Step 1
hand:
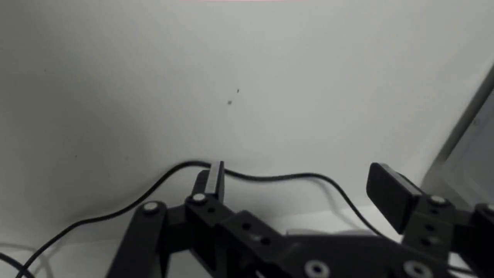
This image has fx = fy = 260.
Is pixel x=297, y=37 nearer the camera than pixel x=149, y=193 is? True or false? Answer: True
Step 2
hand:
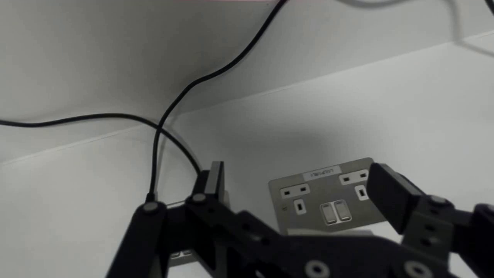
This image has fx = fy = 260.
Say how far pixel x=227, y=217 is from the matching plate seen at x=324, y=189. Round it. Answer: 28 centimetres
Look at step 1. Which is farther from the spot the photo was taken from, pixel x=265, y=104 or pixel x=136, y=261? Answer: Pixel x=265, y=104
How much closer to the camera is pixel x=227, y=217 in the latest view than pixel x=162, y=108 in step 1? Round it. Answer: 22 centimetres
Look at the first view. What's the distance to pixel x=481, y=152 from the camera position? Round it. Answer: 41 centimetres
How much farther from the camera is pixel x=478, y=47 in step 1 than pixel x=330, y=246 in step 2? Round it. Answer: 25 centimetres
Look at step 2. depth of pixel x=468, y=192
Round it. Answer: 32 centimetres
